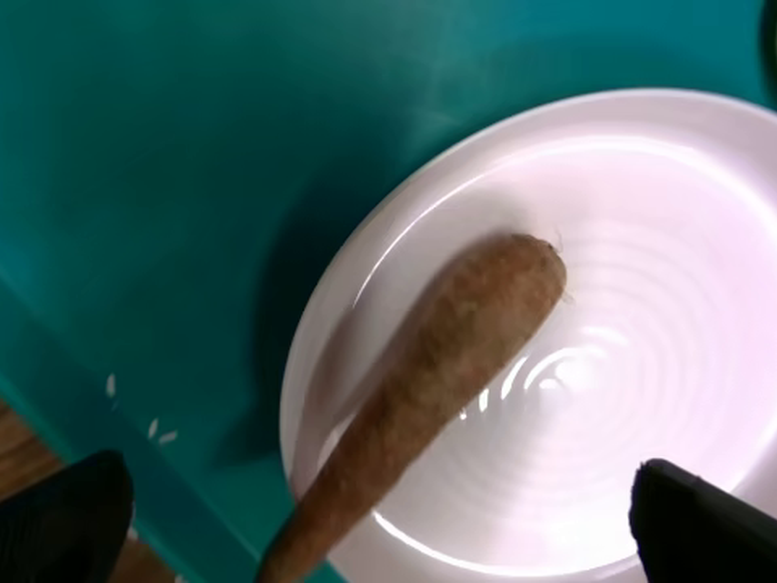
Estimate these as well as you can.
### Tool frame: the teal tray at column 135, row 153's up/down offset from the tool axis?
Up by 4.4 cm.

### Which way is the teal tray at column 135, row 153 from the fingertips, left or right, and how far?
Left by 6.7 cm.

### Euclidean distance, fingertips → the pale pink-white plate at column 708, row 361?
About 13.1 cm.

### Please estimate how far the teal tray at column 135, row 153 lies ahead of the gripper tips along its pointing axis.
About 7.3 cm.

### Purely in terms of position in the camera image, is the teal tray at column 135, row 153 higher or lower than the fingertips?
Higher.

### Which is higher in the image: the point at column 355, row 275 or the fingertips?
The point at column 355, row 275.

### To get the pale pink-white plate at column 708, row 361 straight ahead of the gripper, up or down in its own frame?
Down.

